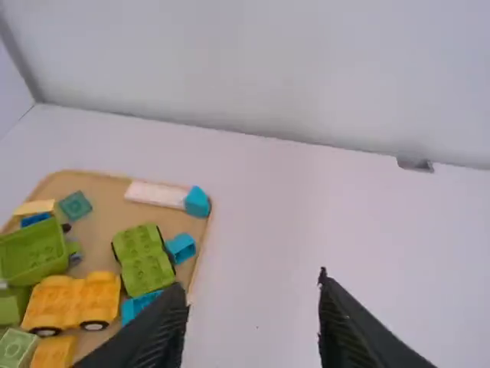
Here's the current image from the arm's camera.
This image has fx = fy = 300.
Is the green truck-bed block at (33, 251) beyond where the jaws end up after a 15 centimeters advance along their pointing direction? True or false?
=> True
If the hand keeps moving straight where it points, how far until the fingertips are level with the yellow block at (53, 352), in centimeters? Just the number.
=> 12.5
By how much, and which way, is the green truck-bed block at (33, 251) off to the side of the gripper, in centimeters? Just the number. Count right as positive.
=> -25.4
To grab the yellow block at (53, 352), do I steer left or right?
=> left
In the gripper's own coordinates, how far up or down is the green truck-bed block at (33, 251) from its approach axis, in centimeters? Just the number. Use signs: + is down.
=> 14.7
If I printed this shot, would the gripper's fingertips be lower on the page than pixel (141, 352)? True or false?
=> False
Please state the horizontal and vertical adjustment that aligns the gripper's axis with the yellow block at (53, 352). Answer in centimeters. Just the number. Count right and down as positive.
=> -20.0, 20.8
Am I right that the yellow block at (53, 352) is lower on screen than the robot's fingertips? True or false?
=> True
